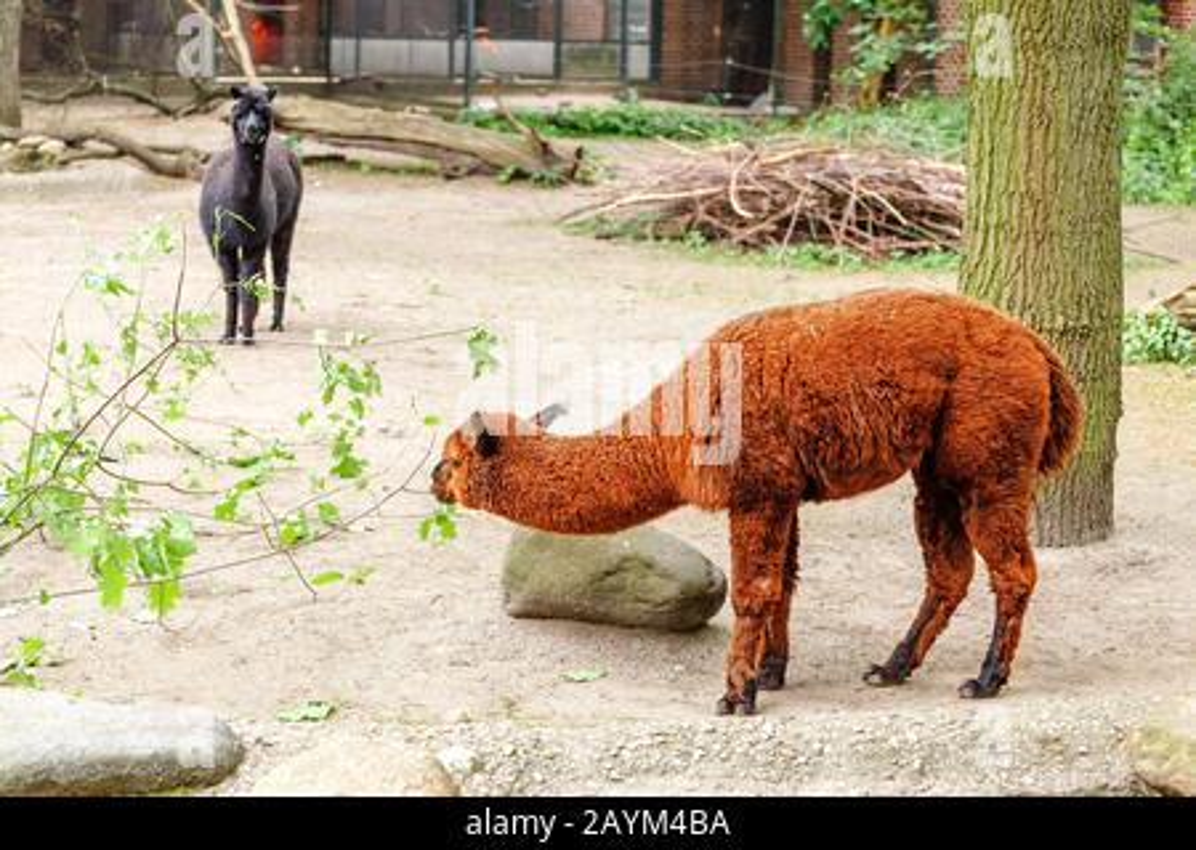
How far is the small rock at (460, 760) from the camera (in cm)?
508.4
